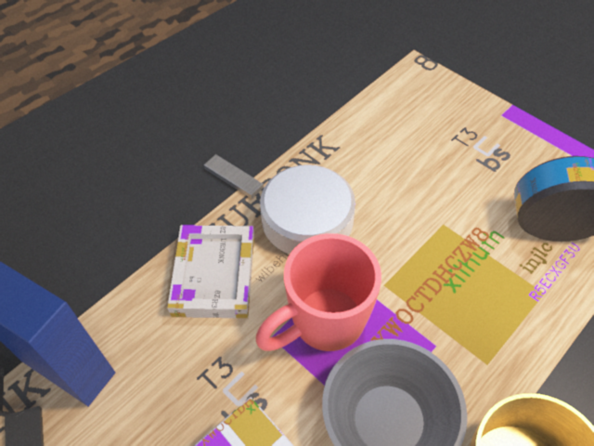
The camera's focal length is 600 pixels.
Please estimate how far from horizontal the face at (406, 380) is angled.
55 deg

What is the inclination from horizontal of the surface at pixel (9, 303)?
0 deg

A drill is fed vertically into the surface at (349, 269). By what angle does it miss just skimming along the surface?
5 deg

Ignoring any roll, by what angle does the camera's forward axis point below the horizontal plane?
55 deg

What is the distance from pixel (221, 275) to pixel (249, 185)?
10.2 cm

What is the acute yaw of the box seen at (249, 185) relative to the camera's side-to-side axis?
38 deg

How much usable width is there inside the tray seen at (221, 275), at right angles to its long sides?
4.7 cm

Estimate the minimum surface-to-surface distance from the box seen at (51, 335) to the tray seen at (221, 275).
6.2 cm

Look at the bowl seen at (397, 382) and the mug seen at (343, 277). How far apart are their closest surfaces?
1.1 cm

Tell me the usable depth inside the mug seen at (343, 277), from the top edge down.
7.1 cm

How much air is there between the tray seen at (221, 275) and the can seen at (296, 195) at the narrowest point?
0.9 cm

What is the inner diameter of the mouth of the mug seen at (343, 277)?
6.3 cm

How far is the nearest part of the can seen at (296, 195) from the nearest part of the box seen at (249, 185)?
1.5 cm

